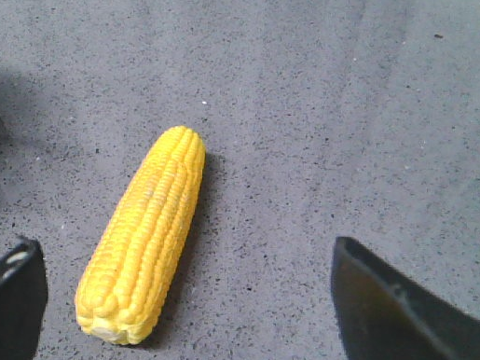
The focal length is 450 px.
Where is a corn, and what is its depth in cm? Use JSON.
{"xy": [130, 270], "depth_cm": 24.6}
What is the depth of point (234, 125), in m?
0.397
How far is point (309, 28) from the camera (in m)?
0.503
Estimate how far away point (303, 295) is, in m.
0.289
